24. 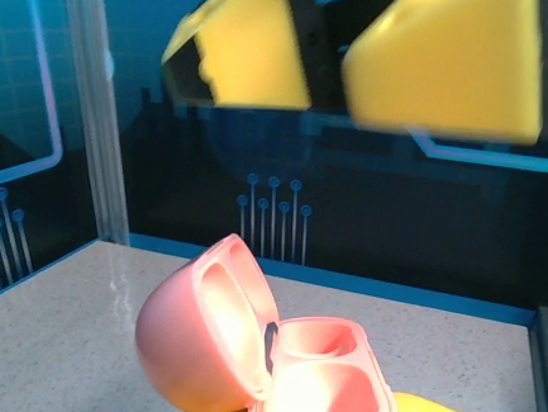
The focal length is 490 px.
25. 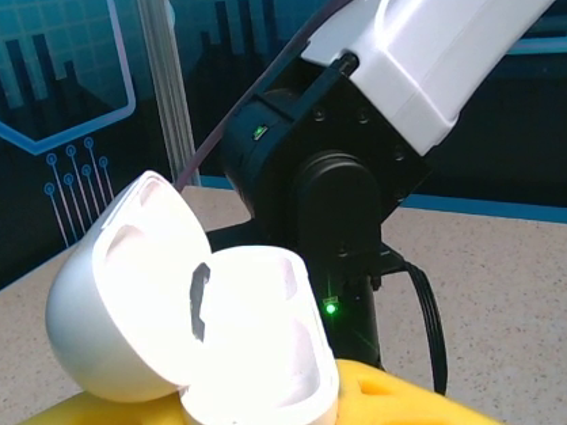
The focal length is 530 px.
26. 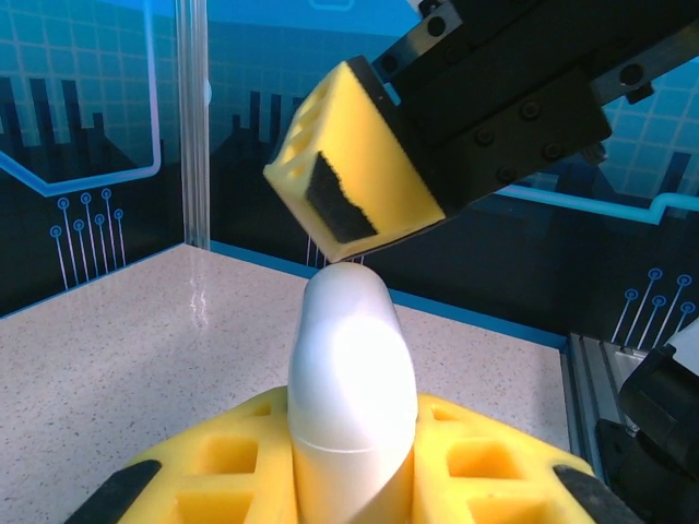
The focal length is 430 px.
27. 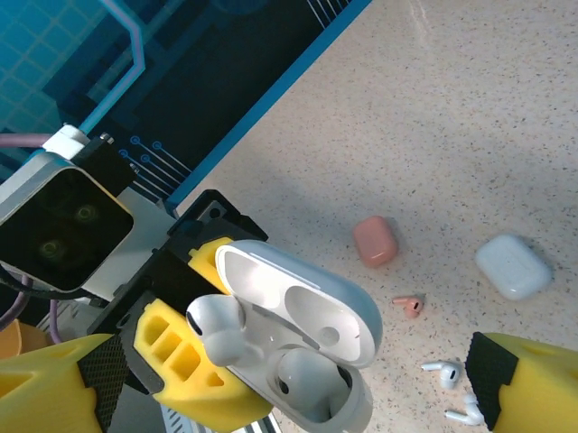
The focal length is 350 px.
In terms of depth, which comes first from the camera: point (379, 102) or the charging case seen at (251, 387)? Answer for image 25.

the charging case seen at (251, 387)

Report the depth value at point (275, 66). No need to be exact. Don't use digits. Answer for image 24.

eight inches

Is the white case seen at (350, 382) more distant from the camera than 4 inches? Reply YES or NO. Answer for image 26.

NO

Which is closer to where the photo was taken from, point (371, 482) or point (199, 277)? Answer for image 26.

point (371, 482)

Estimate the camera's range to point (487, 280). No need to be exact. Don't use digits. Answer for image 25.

twenty-three inches

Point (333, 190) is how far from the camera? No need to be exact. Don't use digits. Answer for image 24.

thirty inches

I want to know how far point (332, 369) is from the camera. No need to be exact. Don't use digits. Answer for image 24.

three inches

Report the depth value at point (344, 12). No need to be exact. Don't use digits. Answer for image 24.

eight inches

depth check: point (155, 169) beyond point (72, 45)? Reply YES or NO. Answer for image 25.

YES

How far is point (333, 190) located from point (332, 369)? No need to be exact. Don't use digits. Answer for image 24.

twenty-seven inches

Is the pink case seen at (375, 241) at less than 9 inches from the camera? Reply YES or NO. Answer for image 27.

NO

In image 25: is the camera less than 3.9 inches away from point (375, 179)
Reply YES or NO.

NO

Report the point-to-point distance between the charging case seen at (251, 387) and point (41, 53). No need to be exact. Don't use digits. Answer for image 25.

thirty inches

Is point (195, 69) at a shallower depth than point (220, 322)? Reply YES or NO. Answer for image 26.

NO

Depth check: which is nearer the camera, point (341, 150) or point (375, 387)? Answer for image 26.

point (375, 387)

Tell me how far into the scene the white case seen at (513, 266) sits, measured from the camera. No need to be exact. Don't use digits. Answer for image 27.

twelve inches

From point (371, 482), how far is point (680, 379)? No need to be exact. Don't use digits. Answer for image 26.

fifteen inches

